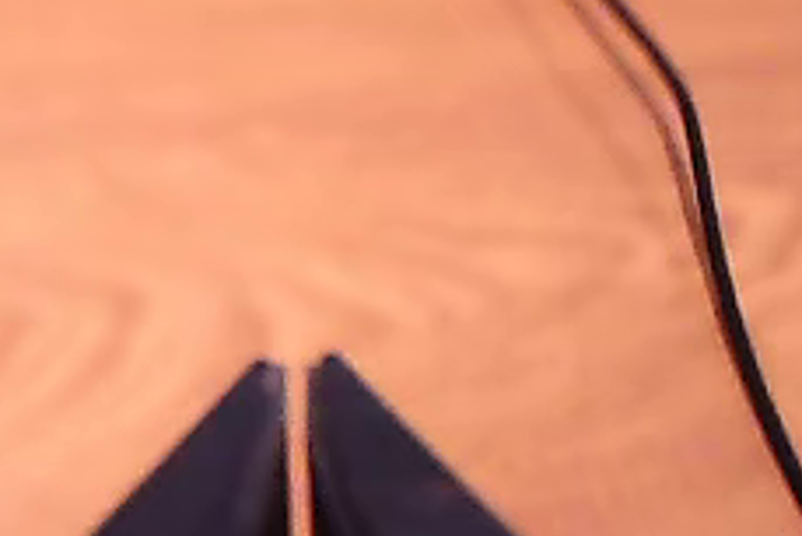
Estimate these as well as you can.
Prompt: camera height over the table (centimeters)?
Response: Approx. 30.1cm

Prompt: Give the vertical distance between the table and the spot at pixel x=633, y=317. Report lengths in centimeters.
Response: Approx. 0.0cm

